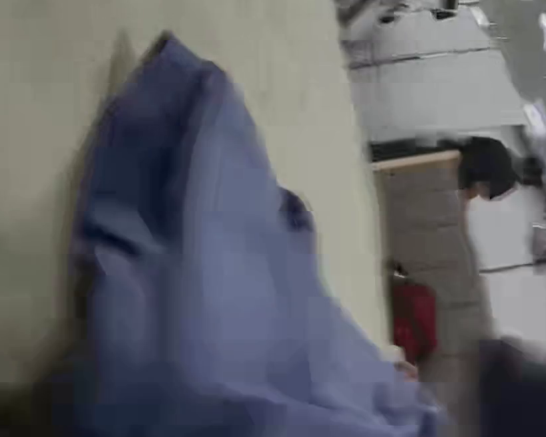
Depth estimate for the spot at <396, 252>, please.
Answer:
1.31 metres
which of the spot at <306, 33> and the spot at <478, 258> does the camera see from farther away
Answer:
The spot at <478, 258>
Along the viewing direction, how far away is the spot at <446, 349>?
Answer:
1.08 metres
